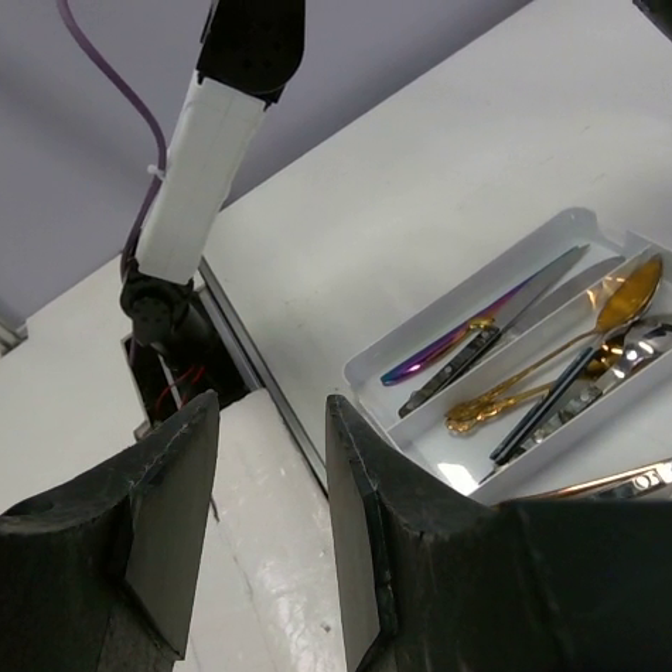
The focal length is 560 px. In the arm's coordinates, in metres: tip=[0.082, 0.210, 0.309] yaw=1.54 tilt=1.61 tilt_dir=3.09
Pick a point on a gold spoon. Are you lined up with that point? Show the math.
Gold spoon: pixel (633, 297)
Going straight down, the gripper lands at: (484, 654)
Error right in the picture ~ 0.166 m
Error up in the picture ~ 0.220 m
Picture right, in the arm's axes = (cos(yaw), sin(yaw)) = (cos(1.54), sin(1.54)) = (0.031, 1.000)
Picture up, in the arm's axes = (-sin(yaw), cos(yaw)) = (-1.000, 0.031)
Move = error right * picture right + error up * picture up = 0.166 * (0.031, 1.000) + 0.220 * (-1.000, 0.031) = (-0.215, 0.173) m
New position = tip + move = (0.082, 0.210) + (-0.215, 0.173) = (-0.133, 0.383) m
Distance to move = sqrt((-0.215)**2 + 0.173**2) = 0.276 m
Lined up (within 0.02 m)? 0.276 >= 0.02, so no
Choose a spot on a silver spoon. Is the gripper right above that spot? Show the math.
Silver spoon: pixel (651, 336)
Going straight down, the gripper lands at: (484, 654)
Error right in the picture ~ 0.169 m
Error up in the picture ~ 0.194 m
Picture right, in the arm's axes = (cos(yaw), sin(yaw)) = (cos(1.54), sin(1.54)) = (0.031, 1.000)
Picture up, in the arm's axes = (-sin(yaw), cos(yaw)) = (-1.000, 0.031)
Move = error right * picture right + error up * picture up = 0.169 * (0.031, 1.000) + 0.194 * (-1.000, 0.031) = (-0.189, 0.175) m
New position = tip + move = (0.082, 0.210) + (-0.189, 0.175) = (-0.107, 0.385) m
Distance to move = sqrt((-0.189)**2 + 0.175**2) = 0.258 m
Lined up (within 0.02 m)? 0.258 >= 0.02, so no
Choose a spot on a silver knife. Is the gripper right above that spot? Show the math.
Silver knife: pixel (466, 360)
Going straight down, the gripper lands at: (484, 654)
Error right in the picture ~ 0.034 m, ignoring height (the point only appears left of the landing spot because of the viewpoint)
Error up in the picture ~ 0.216 m
Picture right, in the arm's axes = (cos(yaw), sin(yaw)) = (cos(1.54), sin(1.54)) = (0.031, 1.000)
Picture up, in the arm's axes = (-sin(yaw), cos(yaw)) = (-1.000, 0.031)
Move = error right * picture right + error up * picture up = 0.034 * (0.031, 1.000) + 0.216 * (-1.000, 0.031) = (-0.215, 0.041) m
New position = tip + move = (0.082, 0.210) + (-0.215, 0.041) = (-0.133, 0.251) m
Distance to move = sqrt((-0.215)**2 + 0.041**2) = 0.219 m
Lined up (within 0.02 m)? 0.219 >= 0.02, so no
